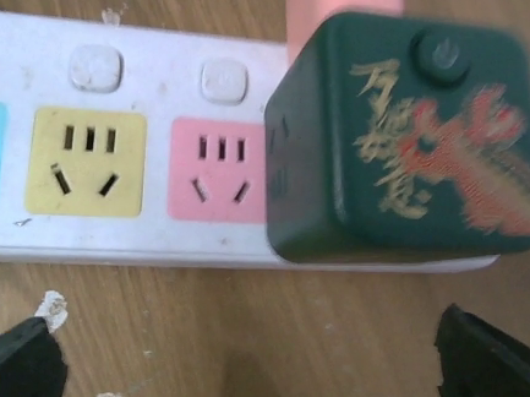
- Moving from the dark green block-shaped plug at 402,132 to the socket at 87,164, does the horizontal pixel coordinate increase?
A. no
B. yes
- A
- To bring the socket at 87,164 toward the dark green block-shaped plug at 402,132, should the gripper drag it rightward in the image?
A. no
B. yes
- B
